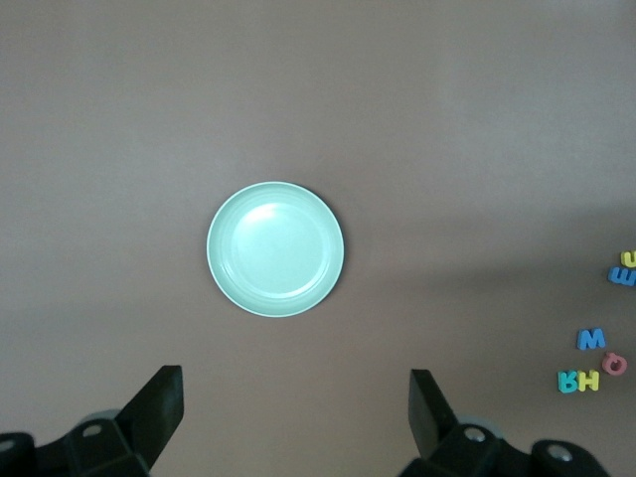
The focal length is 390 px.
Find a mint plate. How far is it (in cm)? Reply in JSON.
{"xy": [275, 248], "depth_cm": 57.8}
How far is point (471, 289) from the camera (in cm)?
58.9
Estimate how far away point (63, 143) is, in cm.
56.9
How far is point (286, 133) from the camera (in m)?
0.563
